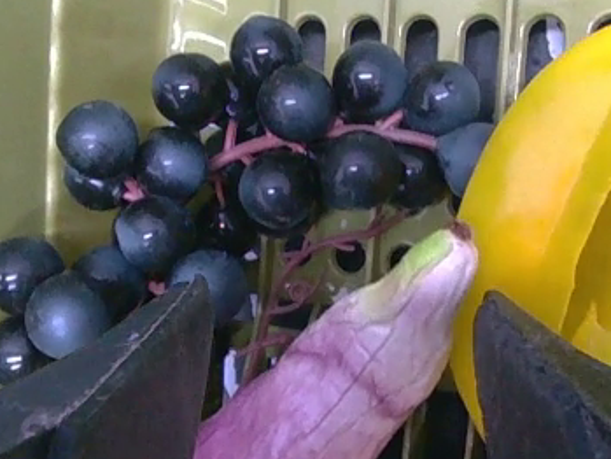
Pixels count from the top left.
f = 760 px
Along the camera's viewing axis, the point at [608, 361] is 13 cm out.
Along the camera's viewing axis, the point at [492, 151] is 15 cm out.
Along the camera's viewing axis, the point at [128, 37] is 21 cm out.
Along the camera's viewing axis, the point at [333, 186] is 17 cm out.
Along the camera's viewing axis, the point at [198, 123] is 19 cm out.
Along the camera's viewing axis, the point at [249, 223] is 19 cm out.
